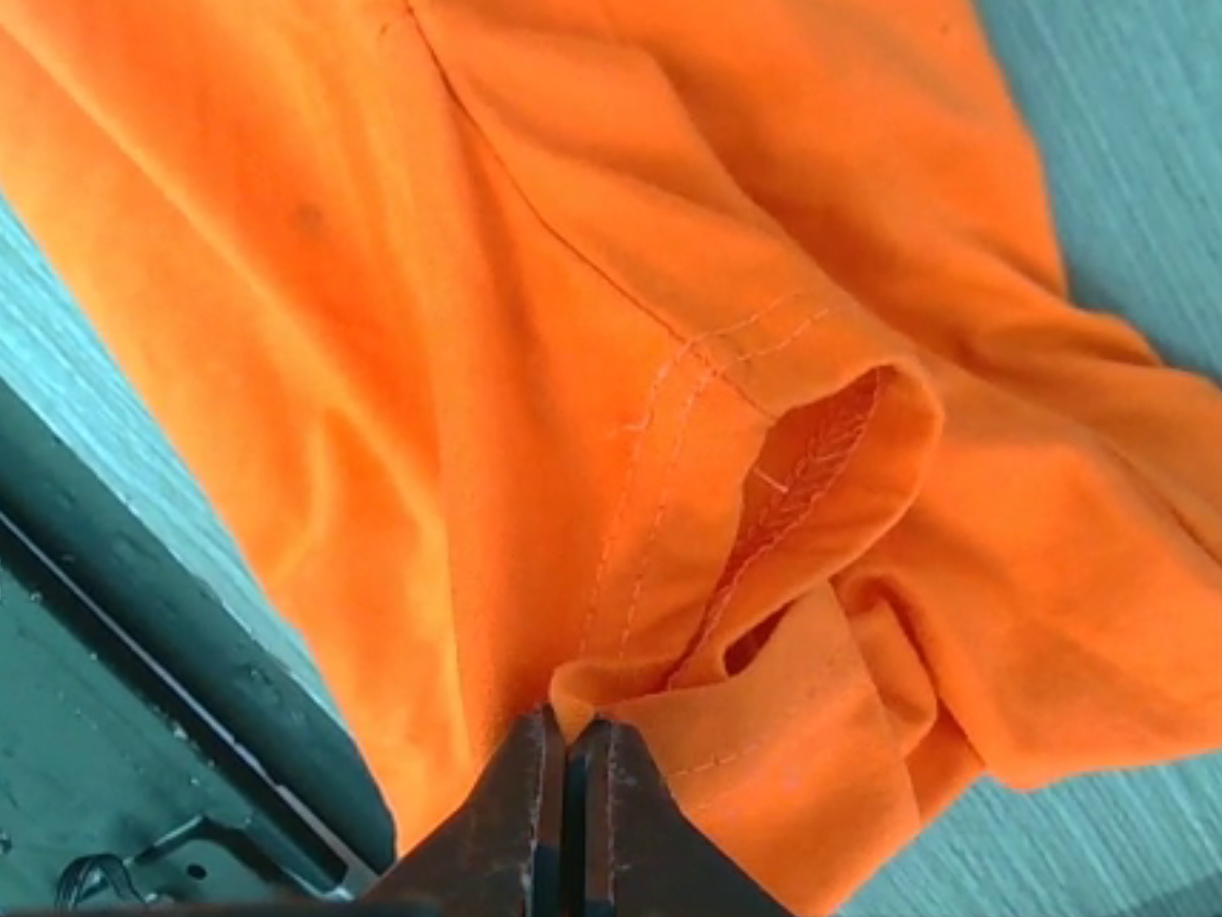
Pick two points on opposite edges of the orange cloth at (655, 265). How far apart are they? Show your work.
Real size ≈ 19.4 cm
Edge pixels: (233, 531), (988, 57)
Size in the image = √((988 − 233)² + (531 − 57)²) = 891 px
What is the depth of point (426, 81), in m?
0.19
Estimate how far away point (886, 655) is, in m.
0.23
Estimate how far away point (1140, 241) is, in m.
0.23
